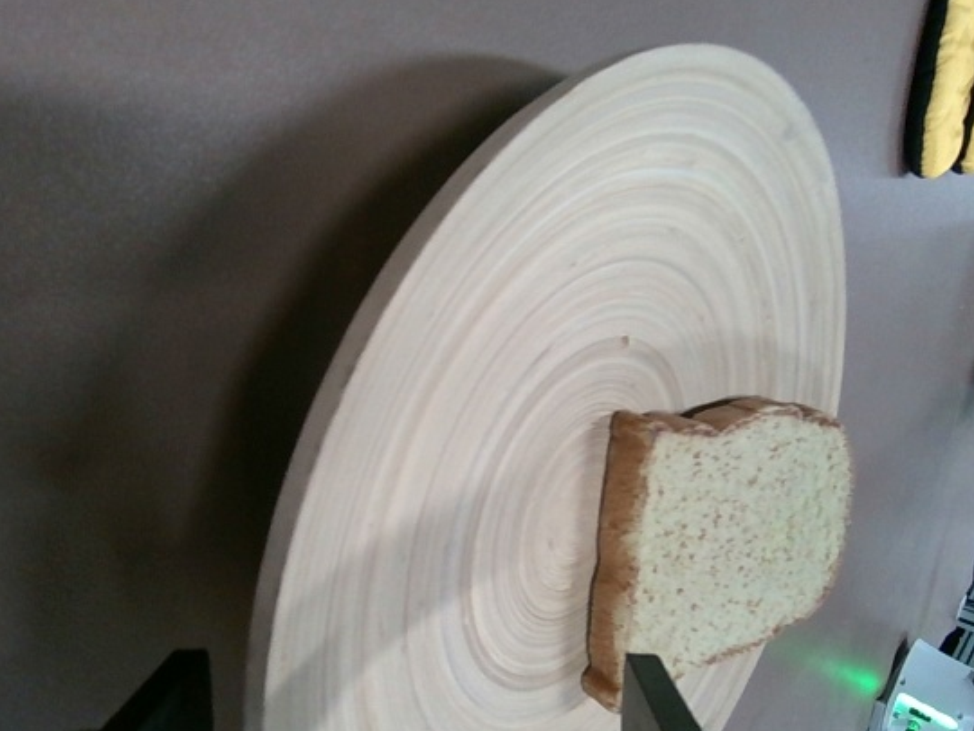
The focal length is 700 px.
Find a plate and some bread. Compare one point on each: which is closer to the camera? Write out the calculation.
Plate: at (599, 316), depth ≈ 22.6 cm
Bread: at (727, 520), depth ≈ 28.3 cm
Depths: 22.6 < 28.3
Answer: plate
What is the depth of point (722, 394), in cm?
29.5
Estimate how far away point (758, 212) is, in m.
0.25
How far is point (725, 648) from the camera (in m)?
0.30
